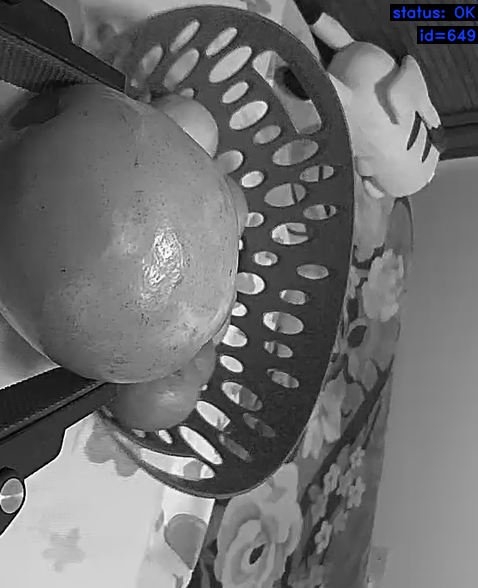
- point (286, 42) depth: 26.1 centimeters
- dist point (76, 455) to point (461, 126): 125.2 centimeters
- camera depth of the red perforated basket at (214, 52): 26.4 centimeters
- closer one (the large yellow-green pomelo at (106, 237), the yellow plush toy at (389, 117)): the large yellow-green pomelo
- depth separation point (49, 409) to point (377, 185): 107.4 centimeters
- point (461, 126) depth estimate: 117.7 centimeters
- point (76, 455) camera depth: 27.5 centimeters
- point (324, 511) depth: 109.5 centimeters
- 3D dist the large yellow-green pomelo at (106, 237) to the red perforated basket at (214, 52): 21.7 centimeters
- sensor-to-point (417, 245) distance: 222.8 centimeters
